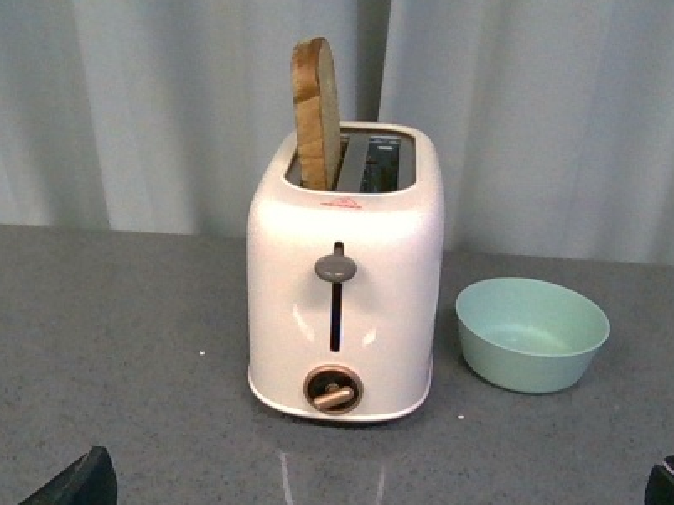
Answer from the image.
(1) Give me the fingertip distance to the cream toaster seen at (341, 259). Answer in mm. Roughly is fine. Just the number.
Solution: 288
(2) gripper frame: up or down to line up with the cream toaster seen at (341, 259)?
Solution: down
